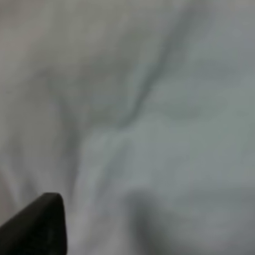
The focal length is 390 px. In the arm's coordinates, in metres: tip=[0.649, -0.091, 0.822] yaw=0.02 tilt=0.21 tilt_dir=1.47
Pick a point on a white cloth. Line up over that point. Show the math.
White cloth: at (188, 106)
Where the gripper would land: (185, 160)
Offset right in the image: about 0.002 m
Offset up in the image: about 0.026 m
Image right, in the arm's axes = (cos(yaw), sin(yaw)) = (cos(0.02), sin(0.02)) = (1.000, 0.020)
Image up, in the arm's axes = (-sin(yaw), cos(yaw)) = (-0.020, 1.000)
Move = offset right * image right + offset up * image up = 0.002 * (1.000, 0.020) + 0.026 * (-0.020, 1.000) = (0.001, 0.026) m
Target = tip + move = (0.649, -0.091) + (0.001, 0.026) = (0.650, -0.065) m
Distance to move = sqrt(0.001^2 + 0.026^2) = 0.026 m
Lined up to begin with (within 0.02 m)? 0.026 >= 0.02, so no
